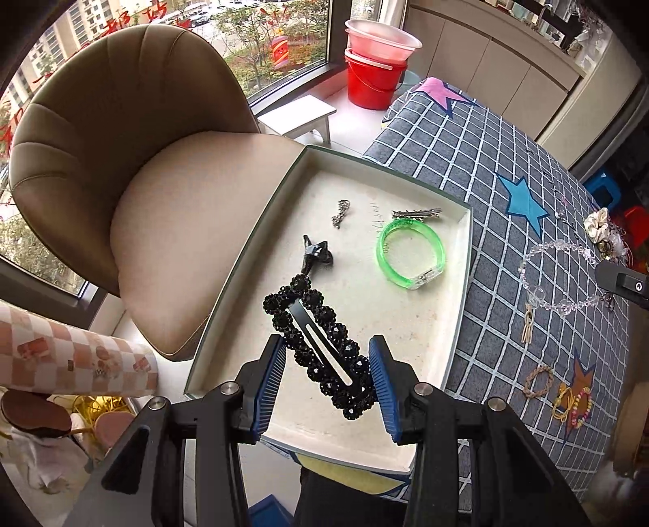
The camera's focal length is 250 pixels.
- nearer the camera, the spot at (x=462, y=380) or the spot at (x=116, y=315): the spot at (x=462, y=380)
- distance between the spot at (x=445, y=188) and the spot at (x=470, y=295): 15.1 centimetres
- the spot at (x=301, y=267) camera depth: 24.8 centimetres
- distance between the spot at (x=301, y=267) and the spot at (x=116, y=315): 94.9 centimetres
- estimated depth of the spot at (x=445, y=188): 30.2 centimetres
- the spot at (x=292, y=213) camera distance: 26.9 centimetres
- closer one (the spot at (x=470, y=295), the spot at (x=205, y=261)): the spot at (x=470, y=295)
